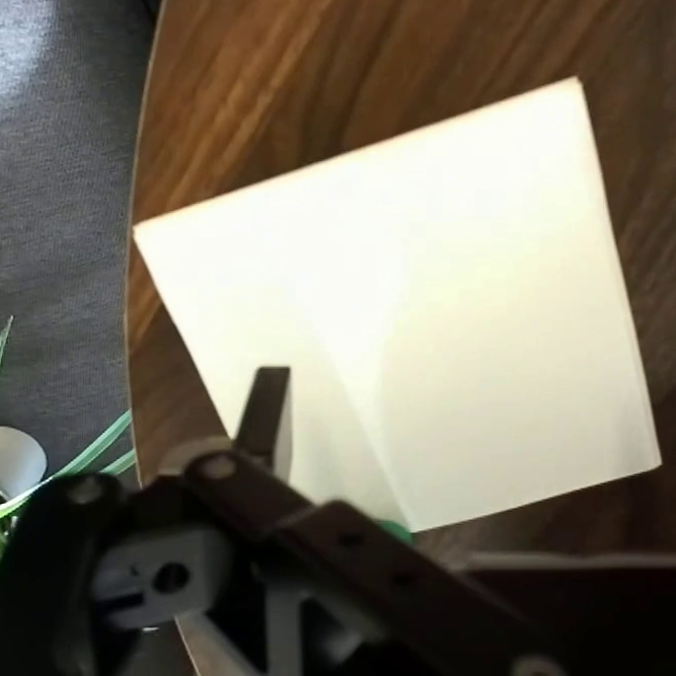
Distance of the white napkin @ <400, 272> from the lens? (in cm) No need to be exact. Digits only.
21
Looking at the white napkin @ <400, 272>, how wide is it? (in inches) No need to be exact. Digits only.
5
